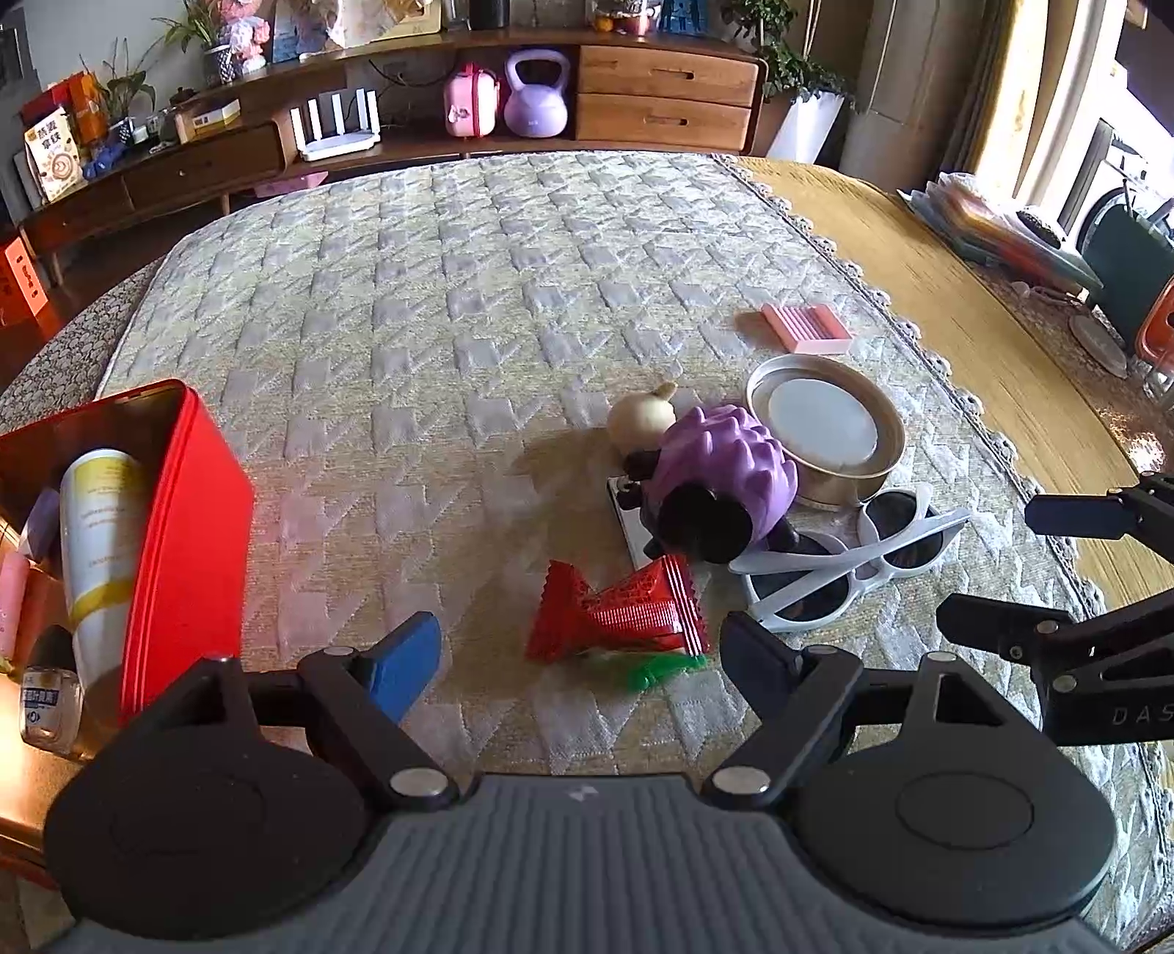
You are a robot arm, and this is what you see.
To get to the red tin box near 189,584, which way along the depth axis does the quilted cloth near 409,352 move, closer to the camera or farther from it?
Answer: closer
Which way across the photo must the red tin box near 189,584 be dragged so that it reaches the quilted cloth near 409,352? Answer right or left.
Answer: right
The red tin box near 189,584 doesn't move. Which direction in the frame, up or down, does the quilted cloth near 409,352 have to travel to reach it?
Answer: down
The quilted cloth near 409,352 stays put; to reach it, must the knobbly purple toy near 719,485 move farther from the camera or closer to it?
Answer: farther
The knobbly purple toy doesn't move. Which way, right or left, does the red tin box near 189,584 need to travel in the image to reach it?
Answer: right
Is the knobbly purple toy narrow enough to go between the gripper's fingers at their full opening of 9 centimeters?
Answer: Yes
